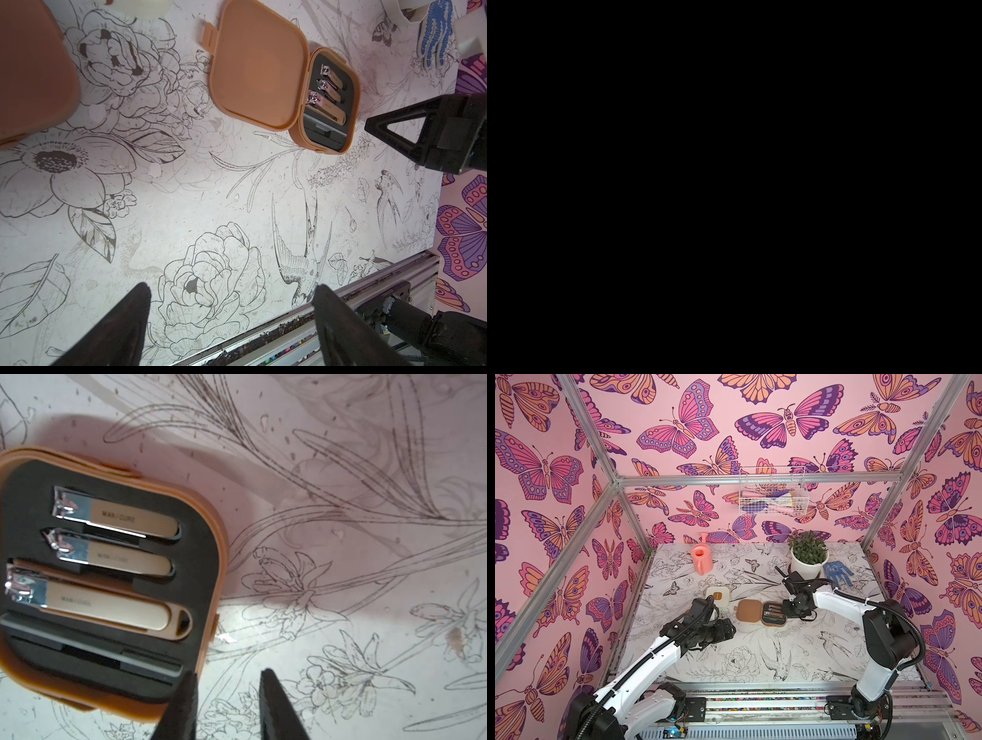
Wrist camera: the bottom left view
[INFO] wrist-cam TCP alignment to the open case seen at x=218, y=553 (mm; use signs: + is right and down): (-5, -35)
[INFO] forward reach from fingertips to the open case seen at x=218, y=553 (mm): 31
